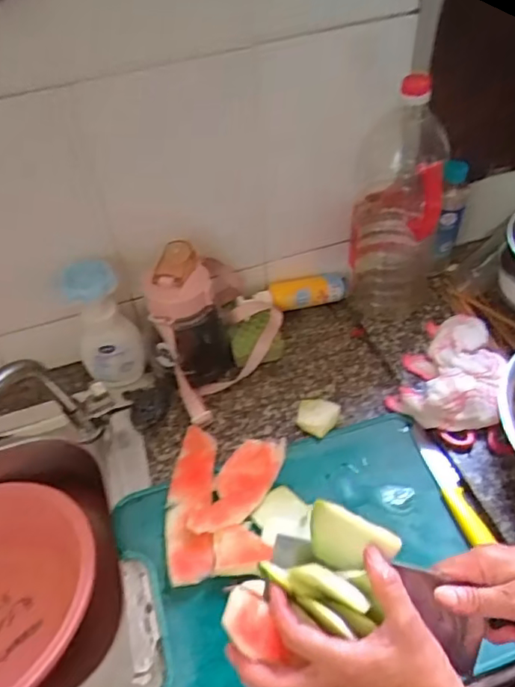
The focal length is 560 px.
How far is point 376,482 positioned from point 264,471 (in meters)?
0.13

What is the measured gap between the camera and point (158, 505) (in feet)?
2.15

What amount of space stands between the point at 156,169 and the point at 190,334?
22.0 cm

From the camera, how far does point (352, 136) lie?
674 millimetres

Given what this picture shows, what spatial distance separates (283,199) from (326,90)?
16.6 cm

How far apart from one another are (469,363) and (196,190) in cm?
39.6

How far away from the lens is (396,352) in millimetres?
766

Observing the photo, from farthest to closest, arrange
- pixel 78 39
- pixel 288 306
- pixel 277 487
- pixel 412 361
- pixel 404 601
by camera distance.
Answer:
1. pixel 288 306
2. pixel 412 361
3. pixel 277 487
4. pixel 78 39
5. pixel 404 601

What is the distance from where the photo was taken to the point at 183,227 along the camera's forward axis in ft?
2.43

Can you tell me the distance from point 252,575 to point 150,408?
25.1 centimetres

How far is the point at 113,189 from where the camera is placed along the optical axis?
2.156 feet

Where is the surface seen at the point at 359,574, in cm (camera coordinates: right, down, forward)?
(7.8, 17.7, 43.0)

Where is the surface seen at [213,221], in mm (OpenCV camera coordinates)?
(-58, -160, 740)

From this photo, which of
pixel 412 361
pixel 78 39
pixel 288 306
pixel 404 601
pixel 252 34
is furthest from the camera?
pixel 288 306

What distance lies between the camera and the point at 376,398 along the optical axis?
0.73 metres

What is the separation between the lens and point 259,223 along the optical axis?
764 mm

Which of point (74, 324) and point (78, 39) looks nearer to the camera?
point (78, 39)

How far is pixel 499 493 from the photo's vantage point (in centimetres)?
62.7

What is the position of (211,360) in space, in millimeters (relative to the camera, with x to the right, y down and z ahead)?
(-65, 24, 792)

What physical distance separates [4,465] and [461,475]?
1.906 feet

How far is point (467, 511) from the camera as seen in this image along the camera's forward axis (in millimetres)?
627

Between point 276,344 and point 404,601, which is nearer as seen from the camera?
point 404,601

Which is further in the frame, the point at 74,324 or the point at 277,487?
the point at 74,324
